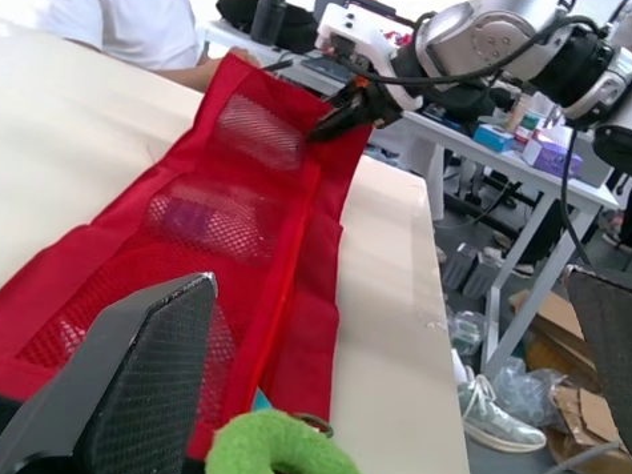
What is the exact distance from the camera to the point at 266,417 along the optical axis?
0.235 meters

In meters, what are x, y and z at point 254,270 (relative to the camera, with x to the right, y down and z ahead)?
(-0.042, 0.024, 0.366)

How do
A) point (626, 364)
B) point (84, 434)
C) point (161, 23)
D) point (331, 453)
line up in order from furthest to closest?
point (161, 23) → point (331, 453) → point (626, 364) → point (84, 434)

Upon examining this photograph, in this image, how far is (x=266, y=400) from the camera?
0.897 feet

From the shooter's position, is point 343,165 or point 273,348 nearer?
point 273,348

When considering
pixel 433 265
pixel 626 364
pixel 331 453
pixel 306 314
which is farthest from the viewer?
pixel 433 265

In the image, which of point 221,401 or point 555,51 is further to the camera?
point 555,51

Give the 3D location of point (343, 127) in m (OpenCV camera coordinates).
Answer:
(0.027, -0.105, 0.501)

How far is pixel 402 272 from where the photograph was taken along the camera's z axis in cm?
46.4

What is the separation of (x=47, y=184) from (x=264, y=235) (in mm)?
166

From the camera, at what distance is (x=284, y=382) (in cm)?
29.6

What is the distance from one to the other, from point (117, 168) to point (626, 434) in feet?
1.460

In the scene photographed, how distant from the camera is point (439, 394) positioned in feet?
1.106

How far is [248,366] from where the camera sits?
282 millimetres

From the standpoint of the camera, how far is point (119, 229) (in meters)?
0.358

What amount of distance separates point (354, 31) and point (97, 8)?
0.641 meters

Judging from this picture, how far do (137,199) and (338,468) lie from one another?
0.828 feet

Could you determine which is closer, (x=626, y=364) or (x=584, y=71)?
(x=626, y=364)

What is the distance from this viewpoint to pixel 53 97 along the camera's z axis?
0.551 meters

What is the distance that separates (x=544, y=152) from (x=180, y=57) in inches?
35.01

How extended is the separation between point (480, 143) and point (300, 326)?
1.132 m

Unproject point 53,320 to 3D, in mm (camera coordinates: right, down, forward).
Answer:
(-132, 42, 269)

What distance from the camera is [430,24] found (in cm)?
43.9
